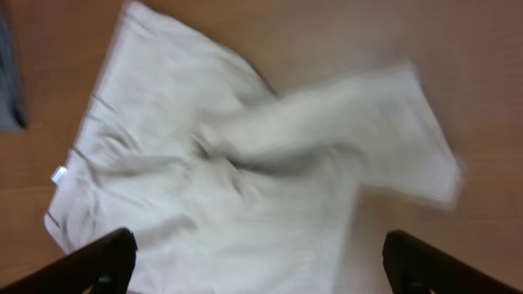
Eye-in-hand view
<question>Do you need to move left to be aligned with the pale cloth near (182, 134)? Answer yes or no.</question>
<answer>Yes.</answer>
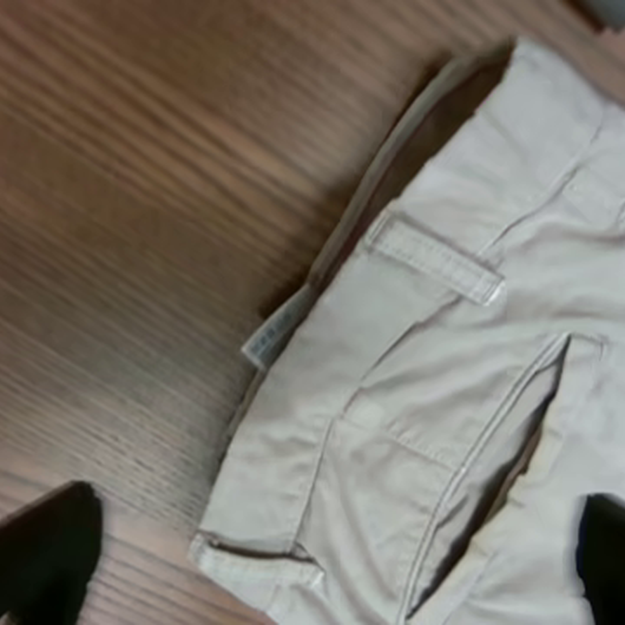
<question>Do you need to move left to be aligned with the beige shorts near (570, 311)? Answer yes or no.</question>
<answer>No.</answer>
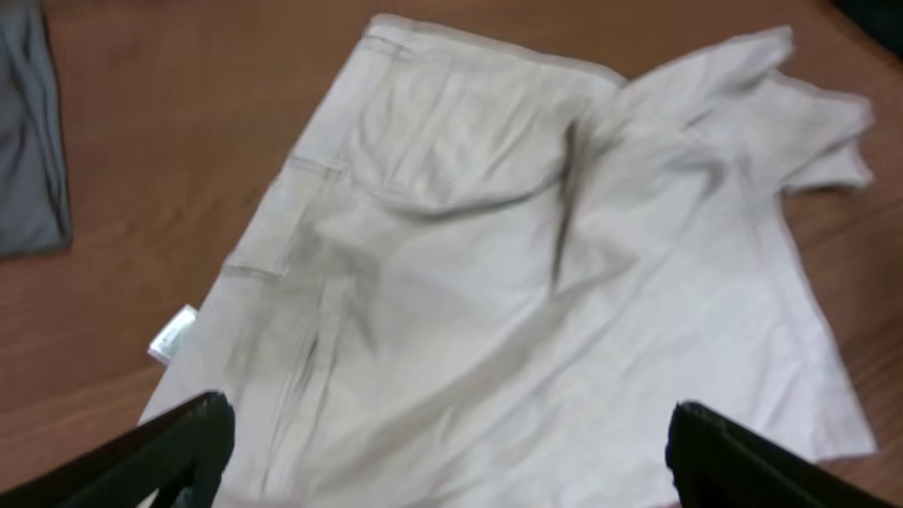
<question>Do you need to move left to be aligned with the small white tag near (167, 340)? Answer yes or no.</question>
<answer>Yes.</answer>
